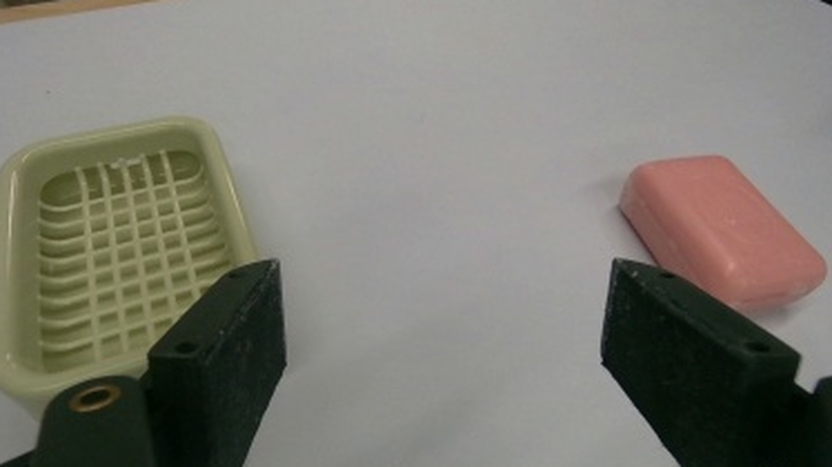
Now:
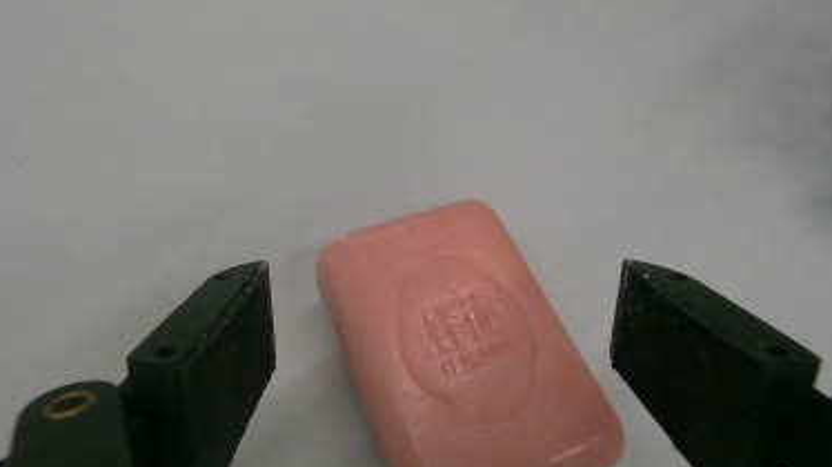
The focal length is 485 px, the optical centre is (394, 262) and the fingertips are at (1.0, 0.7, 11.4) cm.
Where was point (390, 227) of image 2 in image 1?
[675, 160]
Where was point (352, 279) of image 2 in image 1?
[661, 179]
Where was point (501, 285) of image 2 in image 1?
[744, 192]
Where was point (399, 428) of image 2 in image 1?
[702, 245]
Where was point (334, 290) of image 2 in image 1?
[649, 184]
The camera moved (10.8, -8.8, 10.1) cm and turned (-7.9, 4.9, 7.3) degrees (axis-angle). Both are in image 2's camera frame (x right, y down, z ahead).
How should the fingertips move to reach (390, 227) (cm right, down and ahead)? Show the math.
Match in image 1: (675, 160)
Lens distortion: small
Without the rotation = (675, 160) rotated by (7.9, -4.9, -7.3) degrees = (614, 61)
Disparity in x = 614 - 390 = 224 px
Pixels from centre = 614 - 394 = 220 px
Depth = (focal length × move right - pixels from centre × move ahead) / disparity = (485 × 10.8 - 220 × 10.1) / 224 = (5238 - 2222) / 224 = 3016 / 224 = 13.5 cm
Right of the camera = (x - centre x) × depth / focal length = (390 - 394) × 13.5 / 485 = -0.1 cm
Down from the camera = (y - centre y) × depth / focal length = (227 - 262) × 13.5 / 485 = -1.0 cm
Offset = (right, down, depth) - fingertips = (-0.1, -1.0, 13.5) - (1.0, 0.7, 11.4) = (-1.1, -1.7, 2.1) cm
If I closed now, would that point be between the fingertips? no
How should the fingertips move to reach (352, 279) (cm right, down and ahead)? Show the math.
Match in image 1: (661, 179)
Lens distortion: small
Without the rotation = (661, 179) rotated by (7.9, -4.9, -7.3) degrees = (602, 82)
Disparity in x = 602 - 352 = 250 px
Pixels from centre = 602 - 394 = 208 px
Depth = (focal length × move right - pixels from centre × move ahead) / disparity = (485 × 10.8 - 208 × 10.1) / 250 = (5238 - 2100.8) / 250 = 3137.2 / 250 = 12.5 cm
Right of the camera = (x - centre x) × depth / focal length = (352 - 394) × 12.5 / 485 = -1.1 cm
Down from the camera = (y - centre y) × depth / focal length = (279 - 262) × 12.5 / 485 = 0.4 cm
Offset = (right, down, depth) - fingertips = (-1.1, 0.4, 12.5) - (1.0, 0.7, 11.4) = (-2.1, -0.3, 1.1) cm
If I closed now, would that point be between the fingertips? maybe
